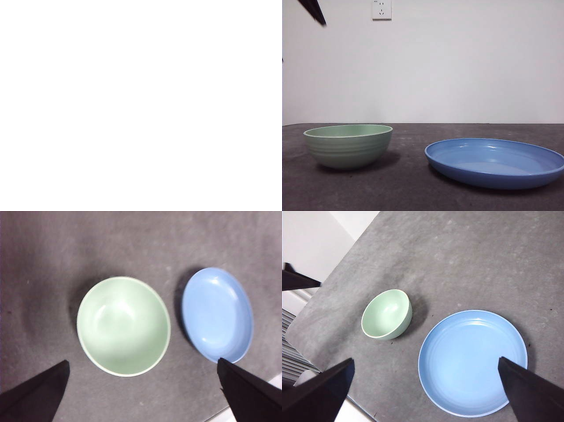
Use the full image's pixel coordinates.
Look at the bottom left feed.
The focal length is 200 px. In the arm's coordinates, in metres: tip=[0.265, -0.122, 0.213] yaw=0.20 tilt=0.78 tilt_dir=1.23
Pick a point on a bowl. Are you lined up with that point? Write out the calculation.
Bowl: at (124, 326)
Where the gripper would land if lowered straight down: (83, 371)
Offset right in the image: about 0.054 m
Offset up in the image: about 0.070 m
Image right, in the arm's axes = (cos(yaw), sin(yaw)) = (cos(0.20), sin(0.20)) = (0.980, 0.199)
Image up, in the arm's axes = (-sin(yaw), cos(yaw)) = (-0.199, 0.980)
Move = offset right * image right + offset up * image up = 0.054 * (0.980, 0.199) + 0.070 * (-0.199, 0.980) = (0.039, 0.079) m
New position = tip + move = (0.265, -0.122) + (0.039, 0.079) = (0.304, -0.043) m
Distance to move = sqrt(0.039^2 + 0.079^2) = 0.088 m
Lined up (within 0.02 m)? 0.088 >= 0.02, so no
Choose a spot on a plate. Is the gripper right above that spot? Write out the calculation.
Plate: at (217, 314)
Where the gripper would land if lowered straight down: (83, 371)
Offset right in the image: about 0.273 m
Offset up in the image: about 0.121 m
Image right, in the arm's axes = (cos(yaw), sin(yaw)) = (cos(0.20), sin(0.20)) = (0.980, 0.199)
Image up, in the arm's axes = (-sin(yaw), cos(yaw)) = (-0.199, 0.980)
Move = offset right * image right + offset up * image up = 0.273 * (0.980, 0.199) + 0.121 * (-0.199, 0.980) = (0.243, 0.173) m
New position = tip + move = (0.265, -0.122) + (0.243, 0.173) = (0.508, 0.051) m
Distance to move = sqrt(0.243^2 + 0.173^2) = 0.298 m
Lined up (within 0.02 m)? 0.298 >= 0.02, so no
